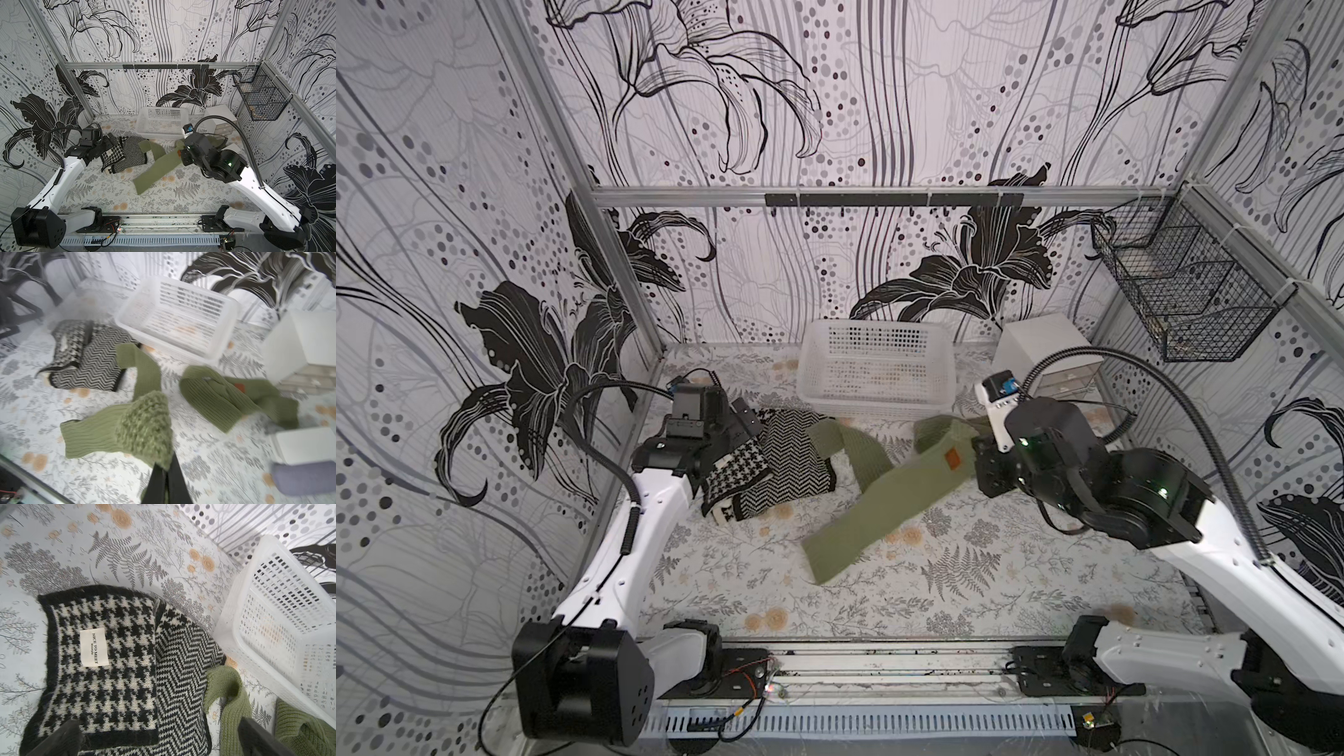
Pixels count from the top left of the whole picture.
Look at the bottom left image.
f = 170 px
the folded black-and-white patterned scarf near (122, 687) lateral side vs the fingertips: Left.
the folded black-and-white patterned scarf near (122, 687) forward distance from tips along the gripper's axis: 10 centimeters.
